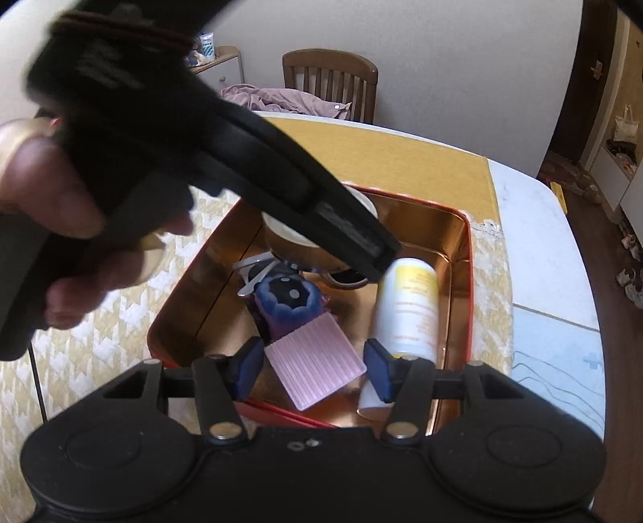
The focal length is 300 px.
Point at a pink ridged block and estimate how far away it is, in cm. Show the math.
Position in the image: (316, 360)
Endpoints: (280, 381), (348, 341)
Span in the image = sqrt((348 - 280)^2 + (381 - 341)^2) = 79 px
Real span: about 3.9 cm
Distance from the camera = focal length * real span / span in the image = 300 * 3.9 / 79 = 14.8 cm
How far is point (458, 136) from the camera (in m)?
0.972
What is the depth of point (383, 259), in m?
0.110
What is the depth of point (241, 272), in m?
0.236
